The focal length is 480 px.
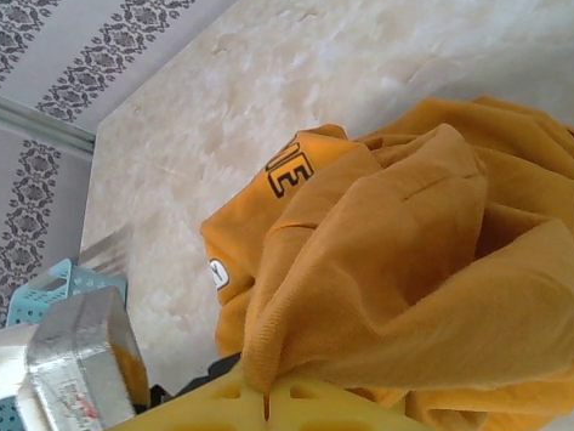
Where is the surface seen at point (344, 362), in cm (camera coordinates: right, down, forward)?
(1.2, 3.0, 9.8)

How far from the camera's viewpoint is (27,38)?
0.677 m

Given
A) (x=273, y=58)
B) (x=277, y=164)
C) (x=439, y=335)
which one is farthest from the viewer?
(x=273, y=58)

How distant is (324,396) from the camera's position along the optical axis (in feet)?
0.257

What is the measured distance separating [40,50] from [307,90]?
47.2 centimetres

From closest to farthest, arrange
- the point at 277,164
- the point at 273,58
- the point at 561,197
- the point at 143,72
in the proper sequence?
the point at 561,197 < the point at 277,164 < the point at 273,58 < the point at 143,72

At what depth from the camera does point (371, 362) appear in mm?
103

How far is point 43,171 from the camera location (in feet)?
2.750

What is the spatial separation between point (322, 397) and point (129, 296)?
582 millimetres

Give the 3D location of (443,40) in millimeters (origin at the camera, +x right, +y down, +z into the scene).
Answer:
(123, -137, 380)

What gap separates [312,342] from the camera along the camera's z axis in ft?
0.304

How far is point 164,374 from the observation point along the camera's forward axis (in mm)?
515

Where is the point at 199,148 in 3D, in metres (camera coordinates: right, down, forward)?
(-0.109, -0.083, 0.590)

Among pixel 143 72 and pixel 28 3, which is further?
pixel 143 72

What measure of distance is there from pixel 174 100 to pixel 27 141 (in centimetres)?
34.6

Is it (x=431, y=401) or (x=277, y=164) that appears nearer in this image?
(x=431, y=401)

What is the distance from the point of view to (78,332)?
0.133 m

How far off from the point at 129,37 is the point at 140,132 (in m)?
0.141

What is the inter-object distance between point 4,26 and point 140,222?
34.6 cm

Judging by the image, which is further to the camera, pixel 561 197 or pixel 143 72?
pixel 143 72

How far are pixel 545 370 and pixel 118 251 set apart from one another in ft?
2.022

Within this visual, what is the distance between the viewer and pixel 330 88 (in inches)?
17.92

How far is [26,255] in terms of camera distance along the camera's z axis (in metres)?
0.772
